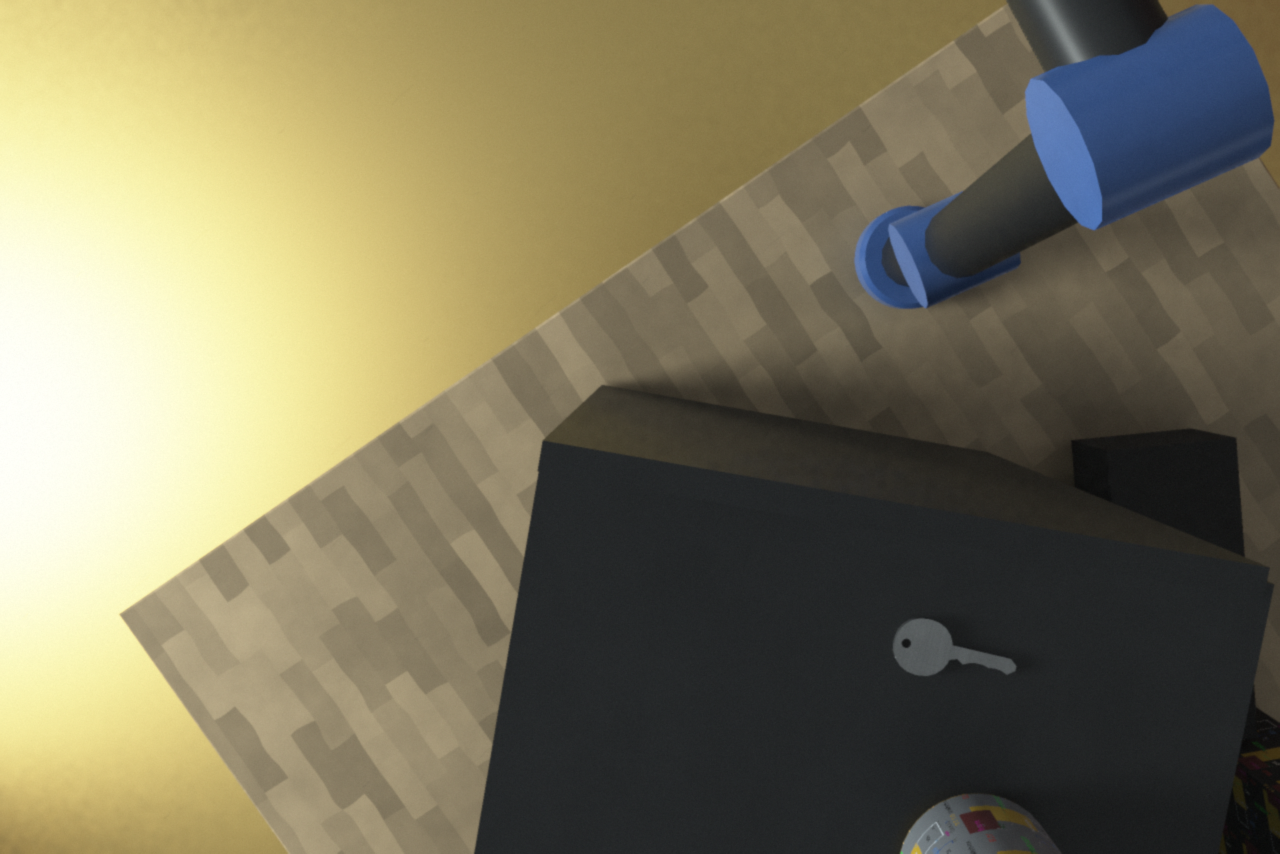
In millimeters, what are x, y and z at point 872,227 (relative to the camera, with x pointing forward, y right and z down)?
(1094, 176, -151)

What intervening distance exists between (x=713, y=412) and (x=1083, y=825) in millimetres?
469

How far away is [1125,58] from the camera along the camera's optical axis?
19.80 inches

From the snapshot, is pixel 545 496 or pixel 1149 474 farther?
pixel 1149 474

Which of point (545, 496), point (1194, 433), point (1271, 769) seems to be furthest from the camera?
point (1194, 433)

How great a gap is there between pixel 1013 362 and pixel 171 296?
1.263 m

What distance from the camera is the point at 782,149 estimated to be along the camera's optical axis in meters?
1.943

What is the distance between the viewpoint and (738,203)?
112.8 centimetres

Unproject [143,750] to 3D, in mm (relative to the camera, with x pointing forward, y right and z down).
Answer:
(2021, -695, 453)

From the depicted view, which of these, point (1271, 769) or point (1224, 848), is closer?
point (1271, 769)

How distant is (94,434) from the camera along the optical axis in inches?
78.35

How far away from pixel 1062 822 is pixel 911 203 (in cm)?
61.6

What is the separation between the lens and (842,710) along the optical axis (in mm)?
612

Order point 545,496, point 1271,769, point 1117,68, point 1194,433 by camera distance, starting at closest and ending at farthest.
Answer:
point 1117,68 < point 545,496 < point 1271,769 < point 1194,433

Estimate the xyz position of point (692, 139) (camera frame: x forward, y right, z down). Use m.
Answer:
(1.945, 0.071, -0.387)

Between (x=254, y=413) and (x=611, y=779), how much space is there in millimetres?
1472

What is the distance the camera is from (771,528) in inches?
23.90

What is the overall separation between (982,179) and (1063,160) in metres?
0.206

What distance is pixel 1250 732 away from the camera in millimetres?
1056

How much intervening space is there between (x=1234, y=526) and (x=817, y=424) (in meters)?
0.310

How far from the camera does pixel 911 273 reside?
0.931 metres

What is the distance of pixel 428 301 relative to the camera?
6.455ft

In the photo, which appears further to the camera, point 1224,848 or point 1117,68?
point 1224,848
